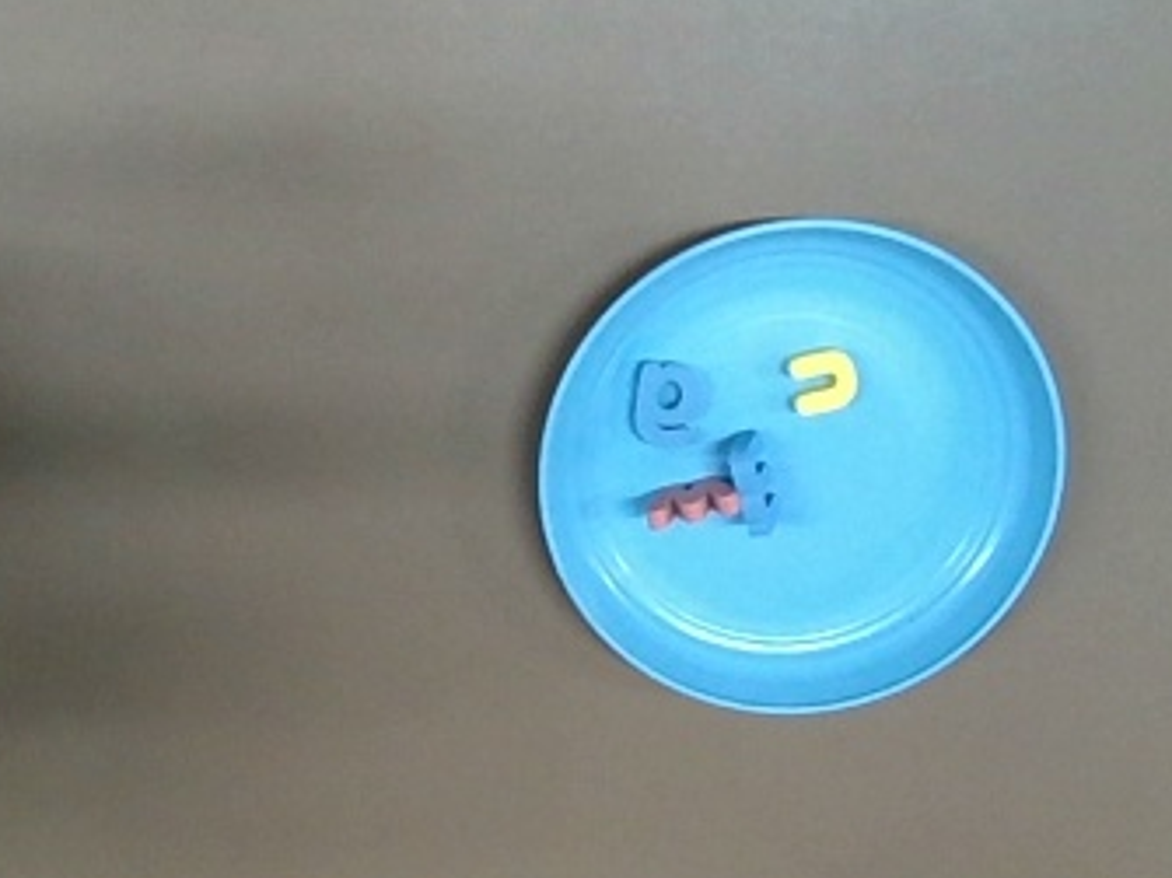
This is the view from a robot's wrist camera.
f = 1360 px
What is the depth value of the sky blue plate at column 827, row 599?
About 0.544 m.
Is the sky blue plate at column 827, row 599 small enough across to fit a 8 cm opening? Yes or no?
No.
